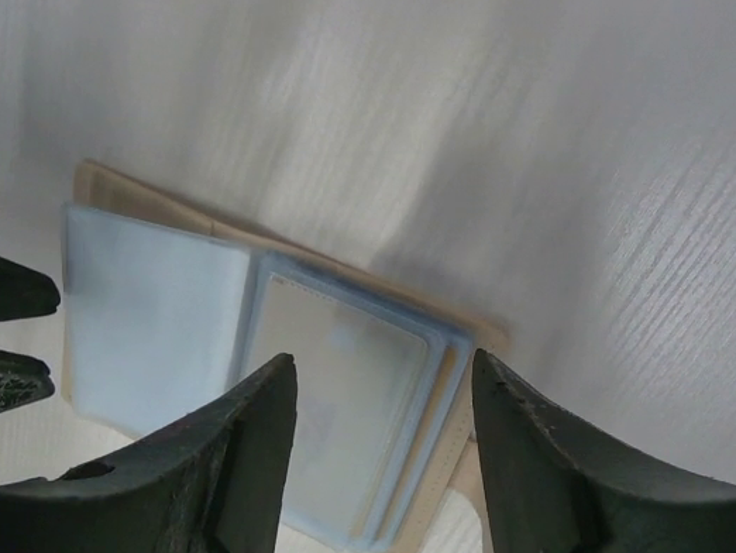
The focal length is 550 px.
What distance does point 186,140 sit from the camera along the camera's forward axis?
18.2 centimetres

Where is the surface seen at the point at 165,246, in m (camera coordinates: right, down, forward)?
(-0.066, -0.010, 0.185)

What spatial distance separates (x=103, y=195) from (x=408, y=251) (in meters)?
0.111

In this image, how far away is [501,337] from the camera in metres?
0.166

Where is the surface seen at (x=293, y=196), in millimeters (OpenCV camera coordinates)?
(-23, -25, 176)

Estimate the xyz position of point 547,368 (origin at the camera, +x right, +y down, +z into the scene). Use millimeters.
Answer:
(55, 28, 165)

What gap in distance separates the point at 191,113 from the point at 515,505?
0.149 meters

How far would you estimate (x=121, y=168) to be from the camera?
0.637 feet

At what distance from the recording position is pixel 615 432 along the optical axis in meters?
0.164

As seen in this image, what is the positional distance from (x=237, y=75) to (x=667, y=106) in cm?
12.1

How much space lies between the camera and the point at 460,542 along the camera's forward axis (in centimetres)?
19.6

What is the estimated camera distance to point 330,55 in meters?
0.159

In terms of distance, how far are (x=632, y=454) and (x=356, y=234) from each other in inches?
4.33

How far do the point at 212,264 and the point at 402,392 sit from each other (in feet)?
0.244

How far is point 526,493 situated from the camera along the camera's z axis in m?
0.087

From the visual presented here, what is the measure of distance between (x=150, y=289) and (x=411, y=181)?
0.097m

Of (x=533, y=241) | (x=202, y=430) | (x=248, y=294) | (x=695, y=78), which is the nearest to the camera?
(x=202, y=430)

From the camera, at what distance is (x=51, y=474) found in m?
0.261

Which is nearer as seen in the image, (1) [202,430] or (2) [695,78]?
(1) [202,430]

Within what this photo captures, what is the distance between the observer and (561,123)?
0.144 meters

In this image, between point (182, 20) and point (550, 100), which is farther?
point (182, 20)

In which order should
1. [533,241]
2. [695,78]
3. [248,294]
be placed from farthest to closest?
[248,294]
[533,241]
[695,78]
